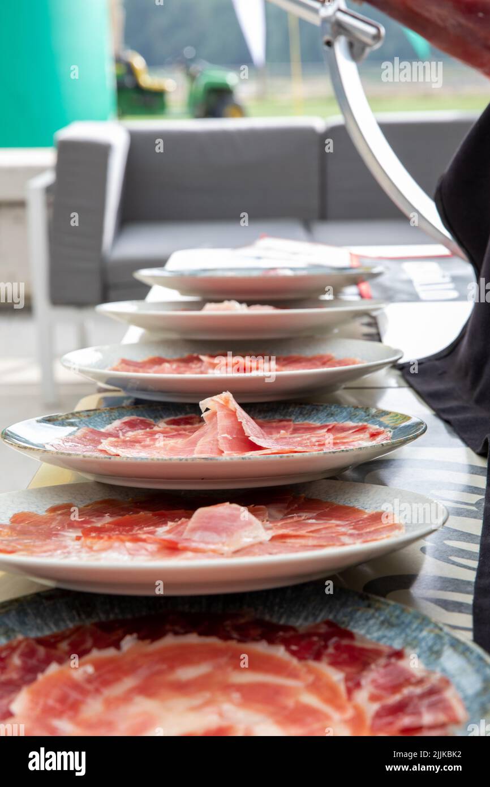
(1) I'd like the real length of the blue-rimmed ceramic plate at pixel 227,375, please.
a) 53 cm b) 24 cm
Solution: b
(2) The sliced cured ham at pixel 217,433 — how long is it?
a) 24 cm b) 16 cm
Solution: a
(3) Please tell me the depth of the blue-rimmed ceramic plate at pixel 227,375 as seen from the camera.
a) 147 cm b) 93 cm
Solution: b
